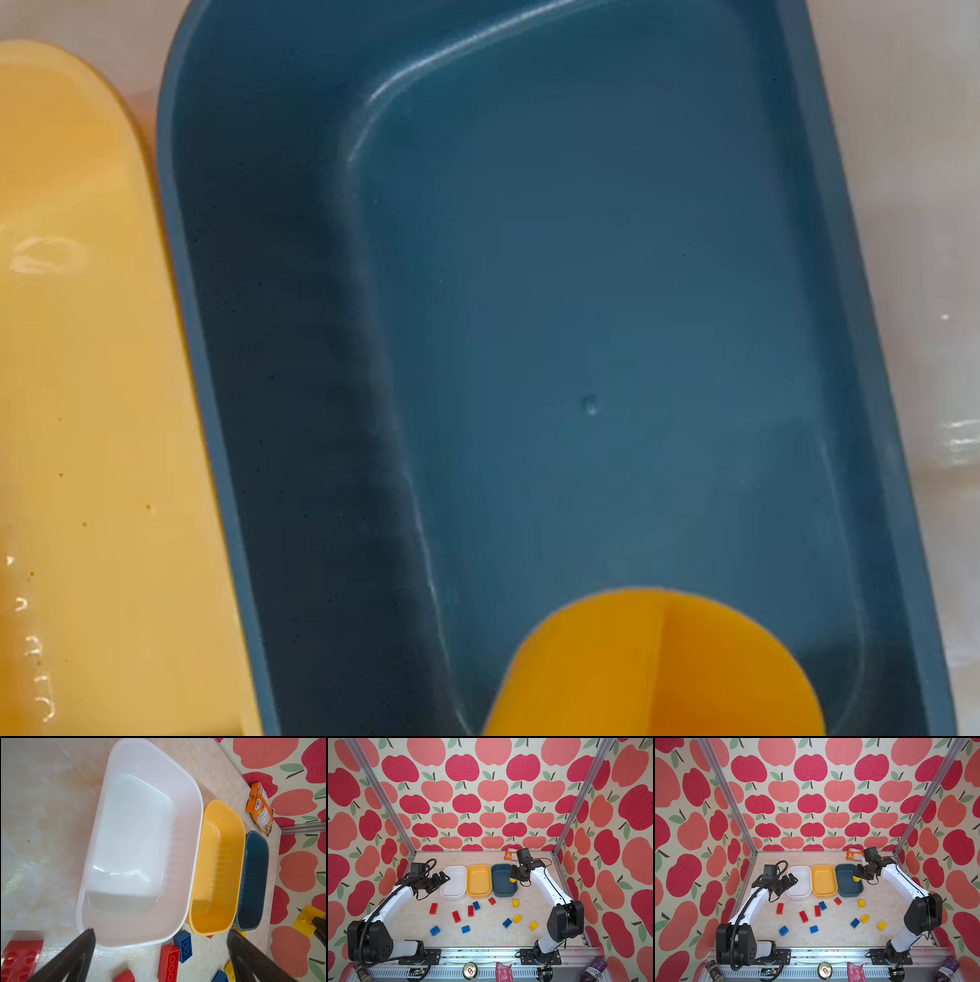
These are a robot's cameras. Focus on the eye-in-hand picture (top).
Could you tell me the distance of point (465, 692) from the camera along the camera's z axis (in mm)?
278

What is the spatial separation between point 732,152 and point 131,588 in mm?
247

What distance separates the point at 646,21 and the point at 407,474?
0.468 ft

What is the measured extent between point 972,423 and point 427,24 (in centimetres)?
18.5

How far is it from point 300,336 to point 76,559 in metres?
0.141

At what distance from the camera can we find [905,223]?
23.1 cm

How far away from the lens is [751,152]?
0.802ft

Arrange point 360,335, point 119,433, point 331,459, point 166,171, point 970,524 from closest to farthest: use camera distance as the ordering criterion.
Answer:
point 970,524
point 166,171
point 331,459
point 360,335
point 119,433

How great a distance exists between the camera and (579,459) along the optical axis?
26.5cm

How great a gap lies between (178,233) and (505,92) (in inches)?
3.93

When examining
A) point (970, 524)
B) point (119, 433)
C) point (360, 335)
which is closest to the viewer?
point (970, 524)

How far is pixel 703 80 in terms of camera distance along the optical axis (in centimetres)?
25.1

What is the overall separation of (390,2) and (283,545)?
14.2 centimetres

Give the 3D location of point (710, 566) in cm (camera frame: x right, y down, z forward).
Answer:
(6.3, 5.2, 24.8)

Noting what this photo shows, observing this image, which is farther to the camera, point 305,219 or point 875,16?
point 305,219

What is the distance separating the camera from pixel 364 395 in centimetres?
28.9

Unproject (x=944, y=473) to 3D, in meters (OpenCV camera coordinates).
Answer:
(0.119, 0.026, 0.226)

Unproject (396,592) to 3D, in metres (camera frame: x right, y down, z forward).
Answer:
(-0.026, 0.064, 0.280)

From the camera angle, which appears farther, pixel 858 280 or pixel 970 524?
pixel 970 524

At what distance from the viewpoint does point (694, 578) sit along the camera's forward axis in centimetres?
25.0

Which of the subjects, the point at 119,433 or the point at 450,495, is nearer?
the point at 450,495

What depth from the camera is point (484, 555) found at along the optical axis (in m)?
0.277

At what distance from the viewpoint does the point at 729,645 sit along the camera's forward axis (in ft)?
0.302
